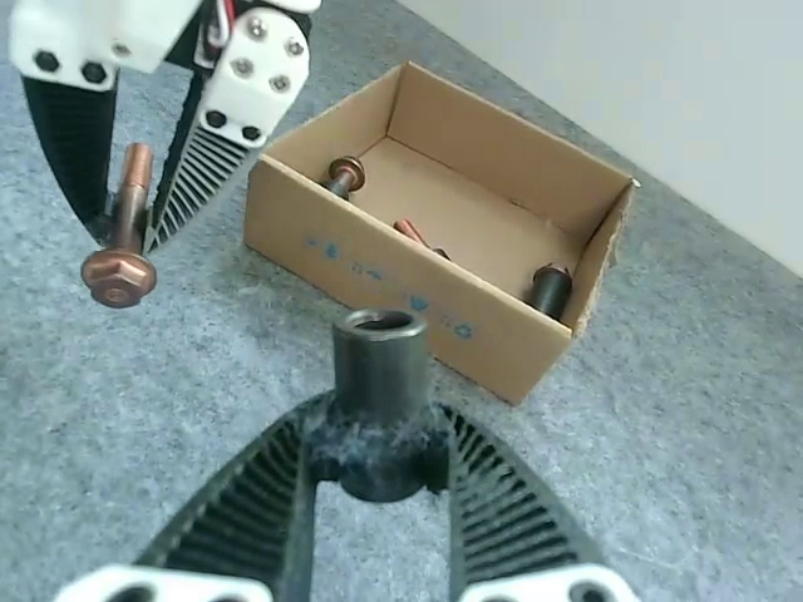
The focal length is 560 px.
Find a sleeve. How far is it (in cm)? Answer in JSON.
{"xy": [378, 375], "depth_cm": 10.3}
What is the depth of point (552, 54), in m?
0.474
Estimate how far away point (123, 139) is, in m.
0.301
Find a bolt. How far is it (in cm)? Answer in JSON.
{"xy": [123, 240], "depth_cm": 18.1}
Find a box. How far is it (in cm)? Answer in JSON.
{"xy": [377, 270], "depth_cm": 23.7}
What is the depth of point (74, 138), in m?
0.159
